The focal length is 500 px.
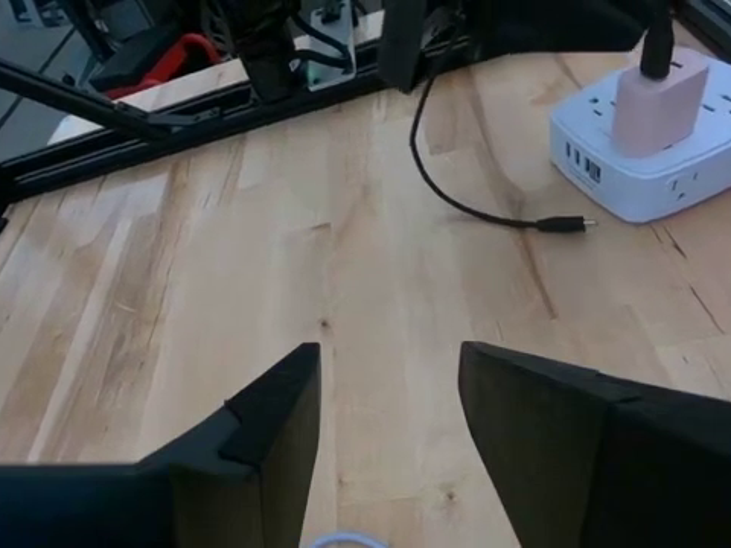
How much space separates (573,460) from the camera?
0.066 meters

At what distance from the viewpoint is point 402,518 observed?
0.242m

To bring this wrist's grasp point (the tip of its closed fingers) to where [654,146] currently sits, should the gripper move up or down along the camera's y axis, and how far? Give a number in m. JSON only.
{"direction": "up", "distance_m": 0.092}

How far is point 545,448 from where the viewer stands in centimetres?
7.2

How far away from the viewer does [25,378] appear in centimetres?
37.4

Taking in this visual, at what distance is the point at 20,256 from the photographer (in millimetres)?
488

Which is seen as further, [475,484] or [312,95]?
[312,95]

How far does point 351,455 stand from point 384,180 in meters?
0.226

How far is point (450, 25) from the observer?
24.7 cm

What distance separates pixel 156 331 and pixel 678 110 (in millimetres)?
369

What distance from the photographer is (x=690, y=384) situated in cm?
24.8

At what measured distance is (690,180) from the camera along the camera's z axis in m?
0.292

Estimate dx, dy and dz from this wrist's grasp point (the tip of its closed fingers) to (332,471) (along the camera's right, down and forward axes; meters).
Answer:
(-0.023, 0.088, 0.157)

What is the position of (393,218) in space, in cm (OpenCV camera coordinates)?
(2.1, -4.2, 37.7)

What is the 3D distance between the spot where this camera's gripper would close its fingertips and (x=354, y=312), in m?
0.221

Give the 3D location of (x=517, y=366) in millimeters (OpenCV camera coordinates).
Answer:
(26, 16, 87)

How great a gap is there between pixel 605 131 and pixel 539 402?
0.290m

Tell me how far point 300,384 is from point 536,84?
428 millimetres

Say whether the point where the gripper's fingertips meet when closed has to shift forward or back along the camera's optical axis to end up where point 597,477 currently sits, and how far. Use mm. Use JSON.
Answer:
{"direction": "back", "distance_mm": 49}

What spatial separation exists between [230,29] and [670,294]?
0.402m

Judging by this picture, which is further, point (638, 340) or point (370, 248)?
point (370, 248)

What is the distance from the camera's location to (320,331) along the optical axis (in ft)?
1.076

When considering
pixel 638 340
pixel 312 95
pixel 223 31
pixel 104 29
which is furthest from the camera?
pixel 104 29

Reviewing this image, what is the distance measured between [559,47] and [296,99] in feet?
0.984

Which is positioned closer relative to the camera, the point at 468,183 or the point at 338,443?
the point at 338,443

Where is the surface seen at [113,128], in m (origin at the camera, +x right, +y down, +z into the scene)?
(-0.267, -0.154, 0.507)

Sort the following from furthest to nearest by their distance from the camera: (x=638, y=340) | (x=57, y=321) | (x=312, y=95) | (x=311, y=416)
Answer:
(x=312, y=95) > (x=57, y=321) > (x=638, y=340) > (x=311, y=416)
